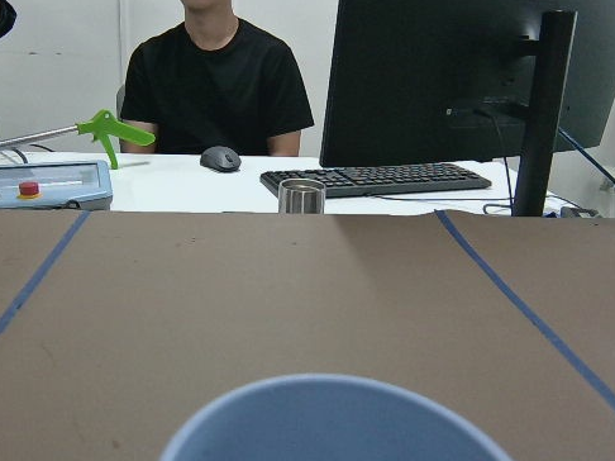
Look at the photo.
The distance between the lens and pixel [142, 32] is 234.2 centimeters.
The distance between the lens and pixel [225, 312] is 44.6 centimeters.
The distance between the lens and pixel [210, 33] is 138.0 centimeters.
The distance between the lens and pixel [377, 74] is 70.4 centimeters.
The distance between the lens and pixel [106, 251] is 53.9 centimeters.
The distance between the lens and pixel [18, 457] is 29.1 centimeters.
